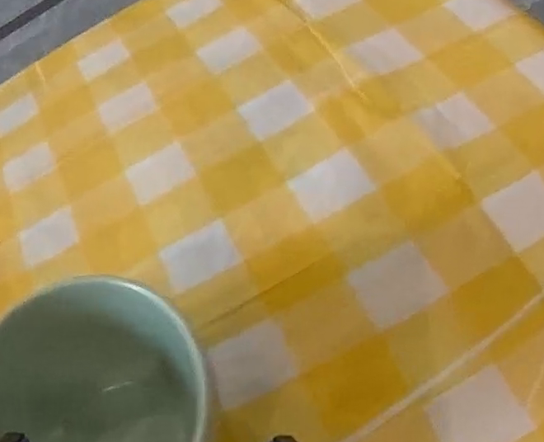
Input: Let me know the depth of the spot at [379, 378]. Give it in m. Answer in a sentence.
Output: From the lens, the spot at [379, 378] is about 0.208 m away.
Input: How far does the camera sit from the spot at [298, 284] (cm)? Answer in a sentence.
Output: Measured from the camera, the spot at [298, 284] is 23.7 cm away.
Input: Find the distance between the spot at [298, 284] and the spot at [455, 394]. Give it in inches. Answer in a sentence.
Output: The segment joining the spot at [298, 284] and the spot at [455, 394] has a length of 2.9 in.
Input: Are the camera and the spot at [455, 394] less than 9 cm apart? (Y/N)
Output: N
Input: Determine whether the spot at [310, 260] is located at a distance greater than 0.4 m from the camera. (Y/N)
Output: N
